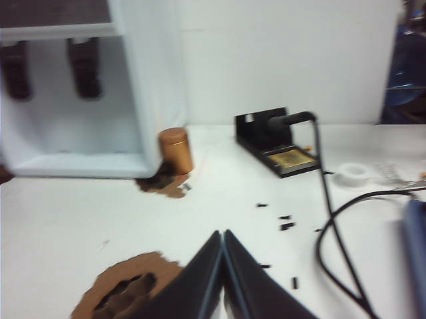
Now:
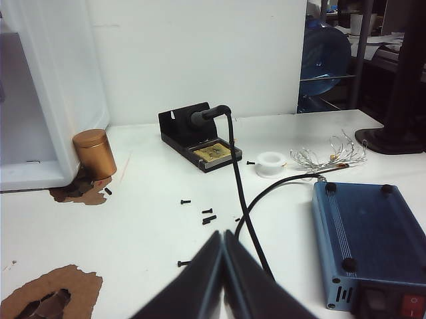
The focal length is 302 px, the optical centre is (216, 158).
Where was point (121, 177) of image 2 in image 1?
[198, 175]
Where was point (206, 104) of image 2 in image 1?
[283, 109]
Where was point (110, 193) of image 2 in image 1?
[189, 189]
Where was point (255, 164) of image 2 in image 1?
[334, 174]
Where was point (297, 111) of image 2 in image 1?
[378, 122]
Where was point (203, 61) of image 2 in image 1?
[282, 66]
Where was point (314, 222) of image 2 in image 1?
[405, 243]
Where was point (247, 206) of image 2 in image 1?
[327, 217]
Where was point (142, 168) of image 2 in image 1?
[217, 168]
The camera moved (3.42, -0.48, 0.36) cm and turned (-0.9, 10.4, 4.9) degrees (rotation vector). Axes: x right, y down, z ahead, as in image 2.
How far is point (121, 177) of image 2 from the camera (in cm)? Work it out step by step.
In image 1: (198, 175)
Lens distortion: small
Corrected for the turn = (198, 175) rotated by (0.9, -10.4, -4.9) degrees = (143, 175)
Shift in x = 143 - 121 = 22 px
Pixels from centre = 143 - 216 = -73 px
Depth = (focal length · move right - pixels from centre · move ahead) / shift = (302 · 3.42 - (-73) · 0.36) / 22 = (1032.84 - (-26.28)) / 22 = 1059.12 / 22 = 48.1 cm
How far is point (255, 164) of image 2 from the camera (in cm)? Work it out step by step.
In image 1: (334, 174)
Lens distortion: small
Corrected for the turn = (334, 174) rotated by (0.9, -10.4, -4.9) degrees = (275, 161)
Shift in x = 275 - 255 = 20 px
Pixels from centre = 275 - 216 = 59 px
Depth = (focal length · move right - pixels from centre · move ahead) / shift = (302 · 3.42 - 59 · 0.36) / 20 = (1032.84 - 21.24) / 20 = 1011.6 / 20 = 50.6 cm
